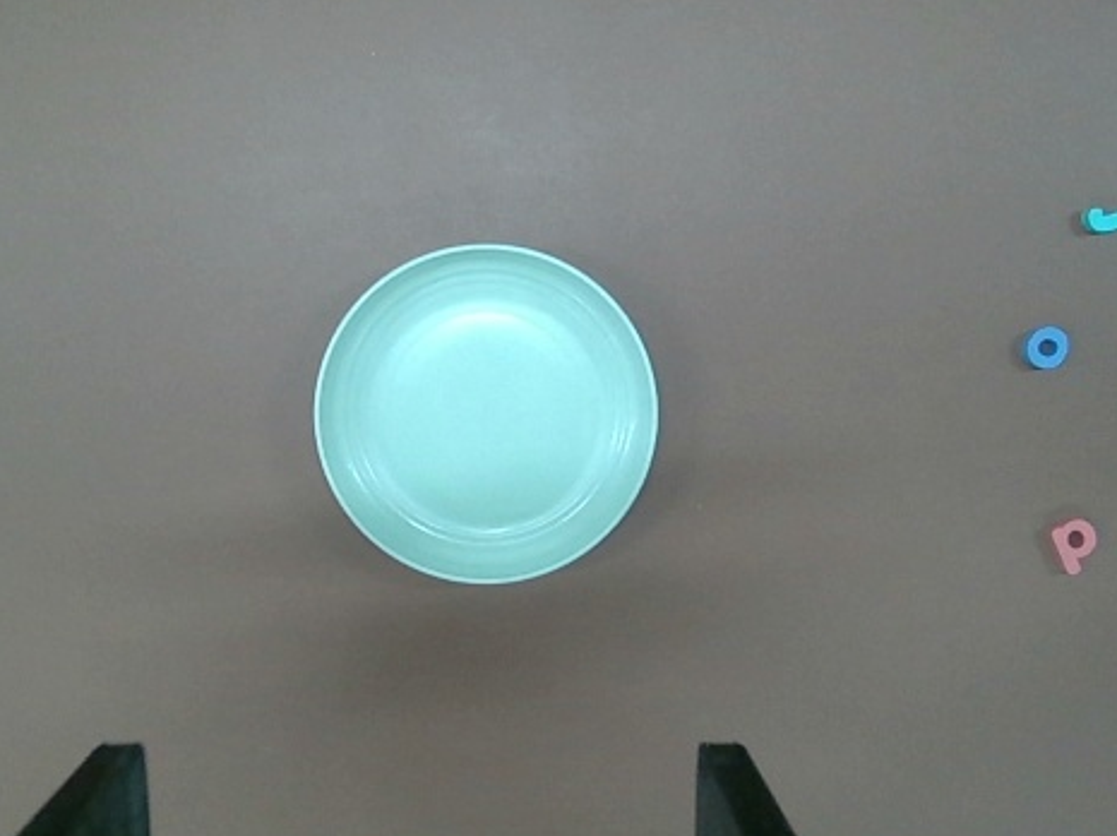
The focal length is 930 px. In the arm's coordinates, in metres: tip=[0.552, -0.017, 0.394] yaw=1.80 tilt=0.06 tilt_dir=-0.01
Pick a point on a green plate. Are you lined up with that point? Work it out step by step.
Green plate: pixel (484, 387)
Spot straight below the gripper: (475, 418)
Offset right in the image ~ 0.005 m
Offset up in the image ~ 0.018 m
Image right, in the arm's axes = (cos(yaw), sin(yaw)) = (cos(1.80), sin(1.80)) = (-0.227, 0.974)
Image up, in the arm's axes = (-sin(yaw), cos(yaw)) = (-0.974, -0.227)
Move = offset right * image right + offset up * image up = 0.005 * (-0.227, 0.974) + 0.018 * (-0.974, -0.227) = (-0.019, 0.001) m
New position = tip + move = (0.552, -0.017) + (-0.019, 0.001) = (0.533, -0.016) m
Distance to move = sqrt((-0.019)**2 + 0.001**2) = 0.019 m
Lined up (within 0.02 m)? 0.019 < 0.02, so yes
